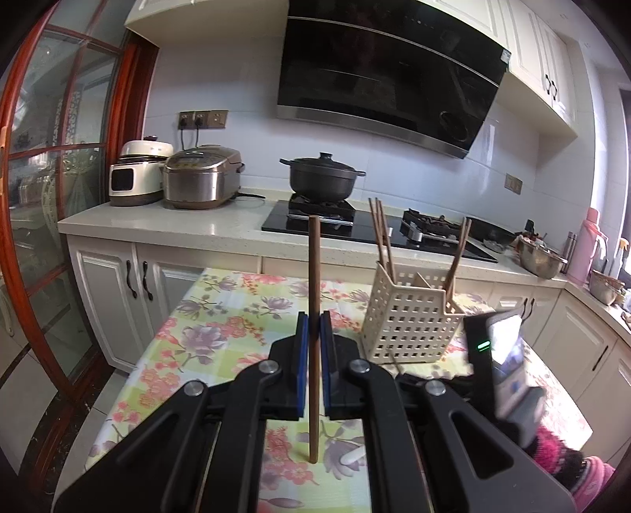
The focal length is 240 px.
Which is nearest the camera out of the spot at pixel (212,305) and the spot at pixel (263,113)? -> The spot at pixel (212,305)
What depth would a depth sensor at the camera report for the spot at pixel (341,226)? -> 0.747m
What distance separates the spot at pixel (510,244) from the camera? -> 1.003m
Is the spot at pixel (373,196) located more distant from the camera compared to the spot at pixel (275,320)? Yes or no? -> Yes
